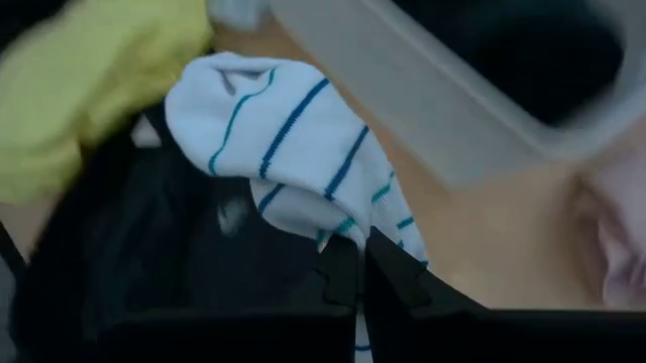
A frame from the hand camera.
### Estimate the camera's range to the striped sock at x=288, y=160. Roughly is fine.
That's 9 cm.

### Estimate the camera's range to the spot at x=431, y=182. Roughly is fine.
That's 39 cm.

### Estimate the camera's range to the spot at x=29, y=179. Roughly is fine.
That's 41 cm.

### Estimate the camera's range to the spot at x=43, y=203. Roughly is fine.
That's 45 cm.

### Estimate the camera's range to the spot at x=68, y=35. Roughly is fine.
That's 38 cm.

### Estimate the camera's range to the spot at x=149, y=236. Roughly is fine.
That's 37 cm.

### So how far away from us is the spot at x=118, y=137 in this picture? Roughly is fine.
That's 42 cm.

